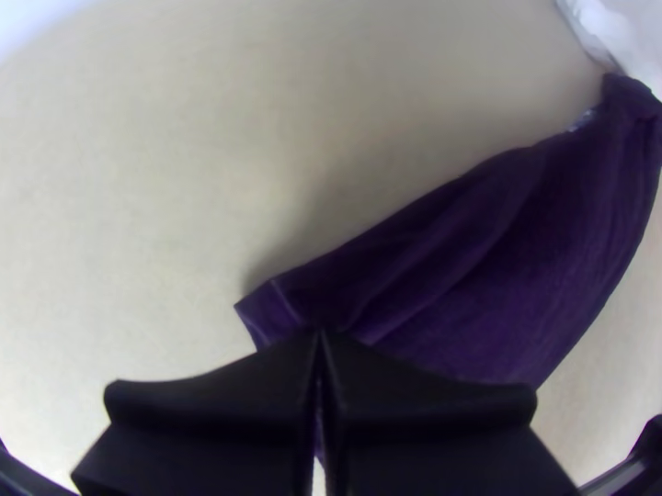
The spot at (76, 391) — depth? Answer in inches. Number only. 4.4
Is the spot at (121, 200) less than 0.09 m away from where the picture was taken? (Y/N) N.
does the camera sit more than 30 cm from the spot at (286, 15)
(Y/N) N.
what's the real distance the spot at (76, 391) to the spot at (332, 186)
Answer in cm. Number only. 17.7
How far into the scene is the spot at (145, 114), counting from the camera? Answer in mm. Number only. 153
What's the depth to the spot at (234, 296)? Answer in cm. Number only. 14.1
